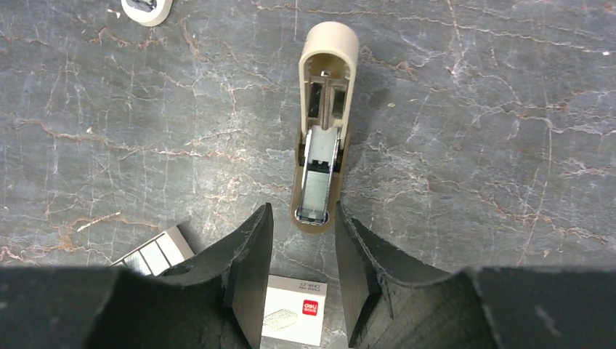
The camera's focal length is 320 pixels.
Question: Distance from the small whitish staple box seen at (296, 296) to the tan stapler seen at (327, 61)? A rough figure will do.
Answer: 0.13 meters

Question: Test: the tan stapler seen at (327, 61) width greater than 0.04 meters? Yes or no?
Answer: No

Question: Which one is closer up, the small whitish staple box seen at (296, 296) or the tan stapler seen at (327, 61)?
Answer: The tan stapler

